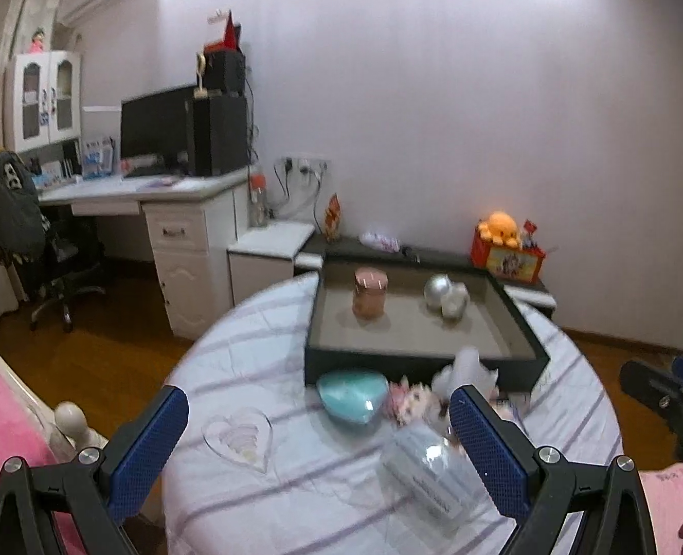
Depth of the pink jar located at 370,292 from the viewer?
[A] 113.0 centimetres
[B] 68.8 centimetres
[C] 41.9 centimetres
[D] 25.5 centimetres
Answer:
[C] 41.9 centimetres
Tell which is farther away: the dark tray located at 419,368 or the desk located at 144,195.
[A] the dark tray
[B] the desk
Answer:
[B] the desk
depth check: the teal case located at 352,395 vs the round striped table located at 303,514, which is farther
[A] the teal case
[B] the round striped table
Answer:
[A] the teal case
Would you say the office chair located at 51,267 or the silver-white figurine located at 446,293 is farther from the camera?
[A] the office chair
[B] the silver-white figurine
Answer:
[A] the office chair
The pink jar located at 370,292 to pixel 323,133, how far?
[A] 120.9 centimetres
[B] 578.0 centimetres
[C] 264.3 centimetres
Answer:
[A] 120.9 centimetres
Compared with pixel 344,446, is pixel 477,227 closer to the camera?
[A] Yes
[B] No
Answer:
[B] No
